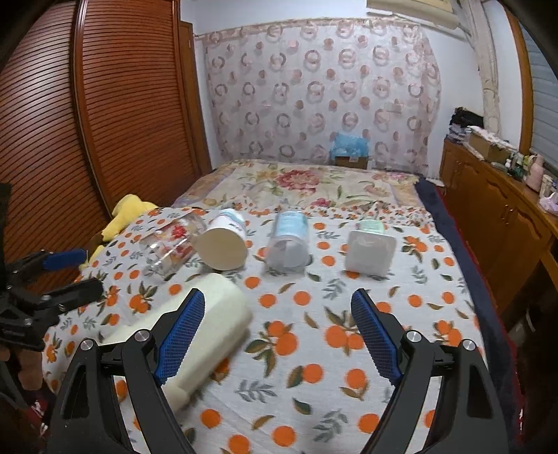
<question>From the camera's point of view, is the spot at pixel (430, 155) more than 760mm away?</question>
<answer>yes</answer>
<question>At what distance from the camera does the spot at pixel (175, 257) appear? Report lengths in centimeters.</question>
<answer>29.4cm</answer>
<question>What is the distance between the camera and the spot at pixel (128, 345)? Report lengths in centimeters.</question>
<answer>6.0cm</answer>
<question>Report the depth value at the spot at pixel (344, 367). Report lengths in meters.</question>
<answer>0.176m</answer>
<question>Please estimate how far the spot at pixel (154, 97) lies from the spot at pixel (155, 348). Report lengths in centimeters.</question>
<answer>127.5cm</answer>
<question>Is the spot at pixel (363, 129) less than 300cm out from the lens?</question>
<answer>yes</answer>
